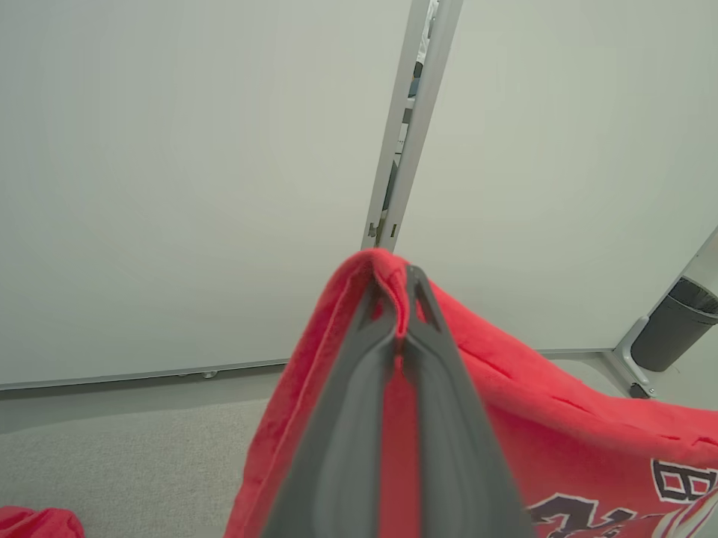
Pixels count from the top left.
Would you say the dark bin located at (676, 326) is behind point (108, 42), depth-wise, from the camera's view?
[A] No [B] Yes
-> B
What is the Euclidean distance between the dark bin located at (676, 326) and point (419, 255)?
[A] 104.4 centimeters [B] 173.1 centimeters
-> A
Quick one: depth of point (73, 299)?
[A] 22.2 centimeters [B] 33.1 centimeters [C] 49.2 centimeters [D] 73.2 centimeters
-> D
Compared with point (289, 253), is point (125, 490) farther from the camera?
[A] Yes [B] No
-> B
